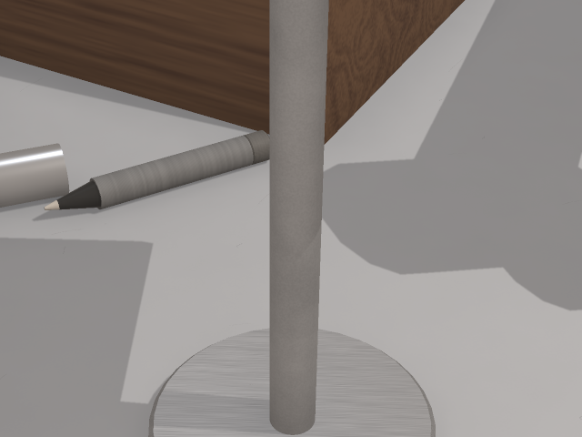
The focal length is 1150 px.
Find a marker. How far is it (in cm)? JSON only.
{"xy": [167, 173], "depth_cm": 58.5}
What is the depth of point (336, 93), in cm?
62.7
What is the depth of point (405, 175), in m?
0.609
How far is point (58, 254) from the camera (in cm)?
55.0
